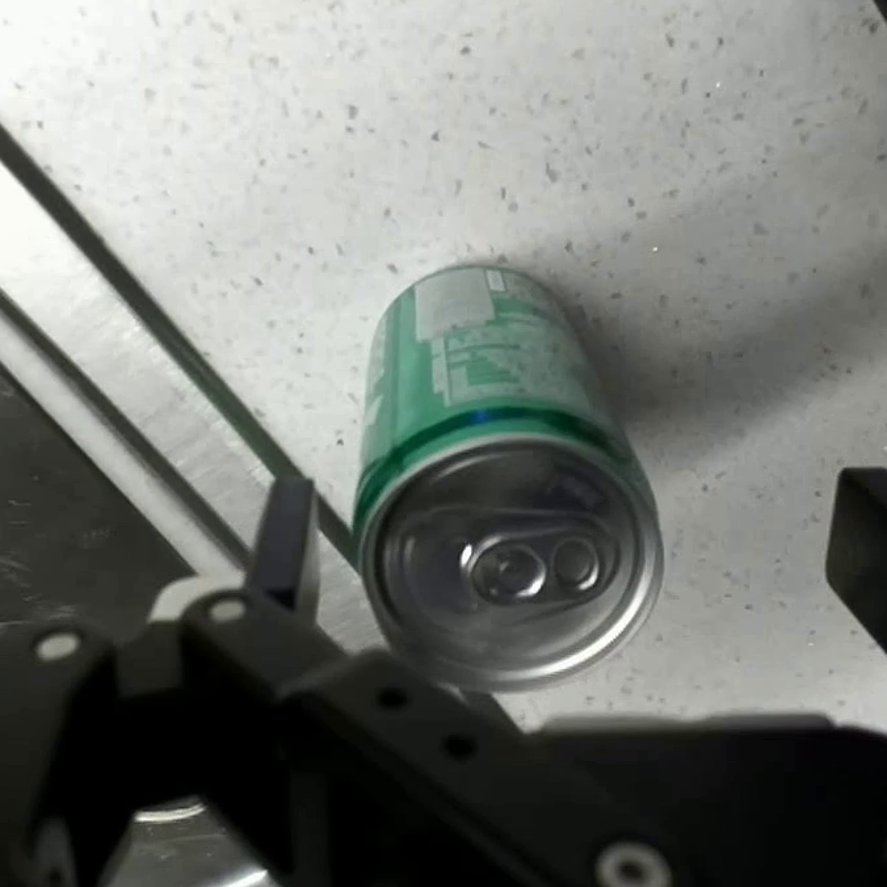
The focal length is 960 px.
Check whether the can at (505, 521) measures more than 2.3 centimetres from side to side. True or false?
True
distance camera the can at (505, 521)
0.167 metres
